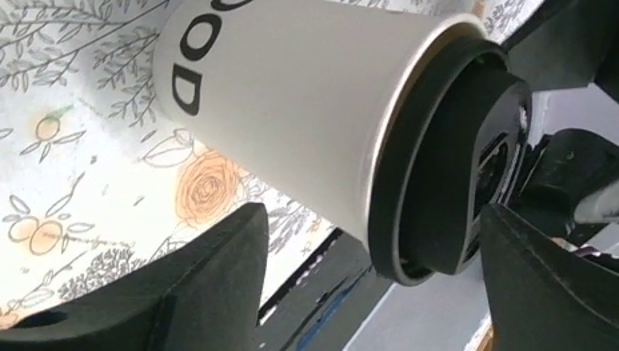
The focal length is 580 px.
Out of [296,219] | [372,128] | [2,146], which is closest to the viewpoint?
[372,128]

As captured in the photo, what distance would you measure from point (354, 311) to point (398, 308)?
10.1 centimetres

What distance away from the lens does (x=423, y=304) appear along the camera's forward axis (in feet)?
2.037

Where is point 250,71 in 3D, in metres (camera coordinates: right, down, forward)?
(-0.019, -0.035, 0.193)

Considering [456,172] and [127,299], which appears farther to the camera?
[456,172]

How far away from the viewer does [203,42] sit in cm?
21.0

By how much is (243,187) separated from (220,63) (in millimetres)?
111

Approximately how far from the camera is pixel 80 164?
222 millimetres

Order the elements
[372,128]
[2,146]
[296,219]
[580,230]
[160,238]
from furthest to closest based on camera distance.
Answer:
1. [580,230]
2. [296,219]
3. [160,238]
4. [2,146]
5. [372,128]

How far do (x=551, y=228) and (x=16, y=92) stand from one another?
0.371 m

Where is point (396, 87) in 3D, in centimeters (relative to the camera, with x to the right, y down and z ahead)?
(2.4, -2.4, 15.7)

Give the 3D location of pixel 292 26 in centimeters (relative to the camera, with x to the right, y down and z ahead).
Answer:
(-0.5, -5.1, 19.4)

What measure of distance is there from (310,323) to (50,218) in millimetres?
236

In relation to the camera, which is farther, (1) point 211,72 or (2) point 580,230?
(2) point 580,230

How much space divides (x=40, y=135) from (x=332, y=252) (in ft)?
0.778

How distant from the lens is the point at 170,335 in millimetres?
84

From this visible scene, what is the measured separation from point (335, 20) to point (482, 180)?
71 millimetres

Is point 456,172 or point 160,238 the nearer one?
point 456,172

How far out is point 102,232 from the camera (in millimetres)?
242

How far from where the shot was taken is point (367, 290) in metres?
0.472

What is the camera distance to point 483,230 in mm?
140

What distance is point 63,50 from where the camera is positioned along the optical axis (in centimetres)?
20.0

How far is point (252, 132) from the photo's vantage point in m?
0.196
